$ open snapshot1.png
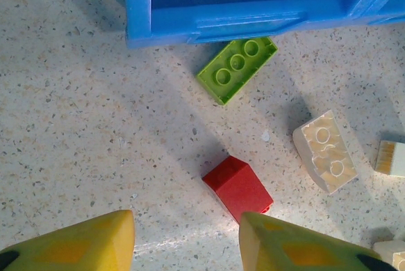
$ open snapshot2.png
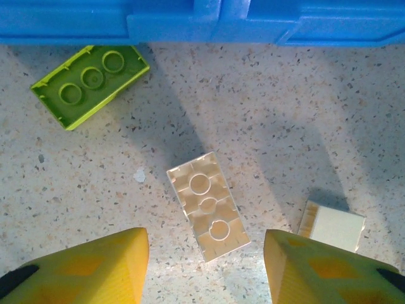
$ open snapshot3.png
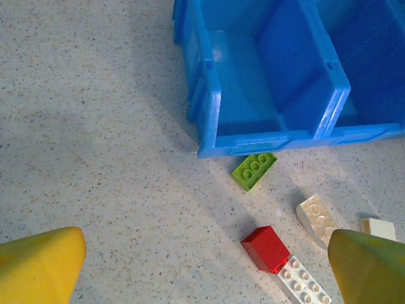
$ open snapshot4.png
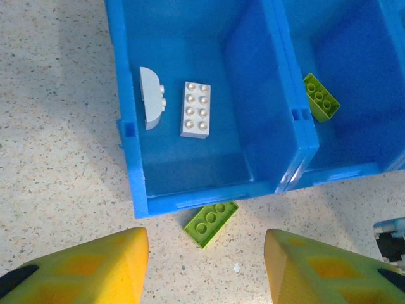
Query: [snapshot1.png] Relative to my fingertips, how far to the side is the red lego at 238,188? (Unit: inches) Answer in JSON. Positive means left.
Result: {"left_in": -1.5}
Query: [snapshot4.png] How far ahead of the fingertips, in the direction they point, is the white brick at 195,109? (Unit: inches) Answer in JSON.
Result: {"estimate_in": 8.4}
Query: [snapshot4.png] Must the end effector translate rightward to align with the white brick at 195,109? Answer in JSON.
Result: {"estimate": false}
